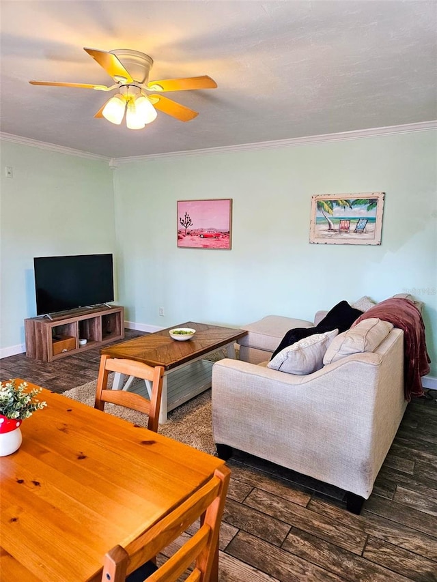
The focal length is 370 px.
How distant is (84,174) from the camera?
198 inches

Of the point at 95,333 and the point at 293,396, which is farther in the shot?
the point at 95,333

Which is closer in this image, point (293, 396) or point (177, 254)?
point (293, 396)

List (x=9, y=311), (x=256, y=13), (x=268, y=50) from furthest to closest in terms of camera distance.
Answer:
(x=9, y=311)
(x=268, y=50)
(x=256, y=13)

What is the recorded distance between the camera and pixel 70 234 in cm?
491

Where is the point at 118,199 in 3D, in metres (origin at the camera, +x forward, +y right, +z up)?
(5.51, -1.49, 1.36)

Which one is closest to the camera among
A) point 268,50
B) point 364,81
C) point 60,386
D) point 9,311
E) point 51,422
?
point 51,422

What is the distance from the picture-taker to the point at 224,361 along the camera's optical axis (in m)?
2.31

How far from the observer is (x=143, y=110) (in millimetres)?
2184

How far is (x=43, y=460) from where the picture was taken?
1149 mm

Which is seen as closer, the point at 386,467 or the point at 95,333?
the point at 386,467

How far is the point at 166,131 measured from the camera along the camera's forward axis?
12.4 ft

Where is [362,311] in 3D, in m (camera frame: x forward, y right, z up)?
(3.44, 1.34, -0.19)

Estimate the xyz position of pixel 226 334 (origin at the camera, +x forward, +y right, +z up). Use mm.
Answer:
(3537, 75, -418)

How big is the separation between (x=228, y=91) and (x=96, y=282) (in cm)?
304

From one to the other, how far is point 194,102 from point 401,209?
219 centimetres

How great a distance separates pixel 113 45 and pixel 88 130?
194 cm

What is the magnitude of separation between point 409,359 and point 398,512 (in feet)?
3.17

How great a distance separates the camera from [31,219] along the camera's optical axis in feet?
14.5

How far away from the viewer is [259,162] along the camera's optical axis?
431 centimetres

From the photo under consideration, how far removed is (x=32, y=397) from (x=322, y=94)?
8.97 ft

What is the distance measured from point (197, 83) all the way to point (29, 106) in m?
1.83

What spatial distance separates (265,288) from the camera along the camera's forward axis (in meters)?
4.44
